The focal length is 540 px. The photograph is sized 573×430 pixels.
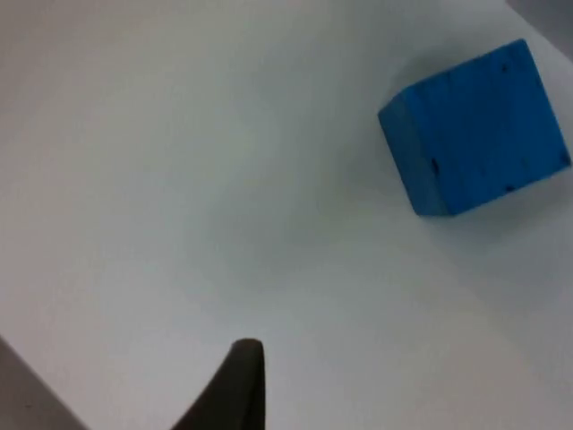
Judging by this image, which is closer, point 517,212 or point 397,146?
point 397,146

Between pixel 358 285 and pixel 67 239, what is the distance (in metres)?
0.134

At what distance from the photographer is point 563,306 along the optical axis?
25.6 centimetres

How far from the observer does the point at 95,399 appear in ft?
0.814

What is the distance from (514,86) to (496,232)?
0.250ft

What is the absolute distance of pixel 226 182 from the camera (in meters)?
0.250

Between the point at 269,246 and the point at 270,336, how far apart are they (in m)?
0.041

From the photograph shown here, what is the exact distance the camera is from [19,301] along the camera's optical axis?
9.72 inches

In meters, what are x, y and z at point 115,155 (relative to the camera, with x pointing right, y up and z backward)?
(-0.077, 0.034, -0.248)

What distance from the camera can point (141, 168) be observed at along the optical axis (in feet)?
0.816

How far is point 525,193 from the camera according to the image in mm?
255

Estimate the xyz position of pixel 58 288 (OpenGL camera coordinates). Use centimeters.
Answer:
(-10.2, -2.6, -24.7)

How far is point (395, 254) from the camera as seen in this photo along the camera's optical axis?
0.253 metres

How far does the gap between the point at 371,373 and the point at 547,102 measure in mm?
136

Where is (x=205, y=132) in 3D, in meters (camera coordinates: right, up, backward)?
(-0.037, 0.045, -0.250)

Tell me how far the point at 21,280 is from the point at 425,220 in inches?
7.29

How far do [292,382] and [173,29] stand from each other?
0.170 m

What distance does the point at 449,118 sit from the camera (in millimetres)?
202

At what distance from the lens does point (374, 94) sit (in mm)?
252
